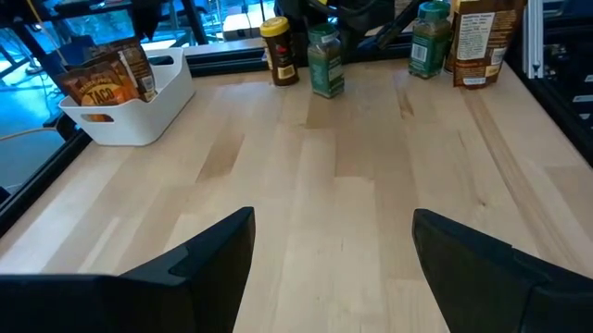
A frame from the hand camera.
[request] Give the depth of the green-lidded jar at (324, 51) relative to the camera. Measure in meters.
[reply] Somewhere near 0.455 m.
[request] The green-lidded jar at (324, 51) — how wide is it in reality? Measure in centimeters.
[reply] Around 5.1 cm across.
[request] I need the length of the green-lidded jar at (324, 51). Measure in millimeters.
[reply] Around 110 mm long.
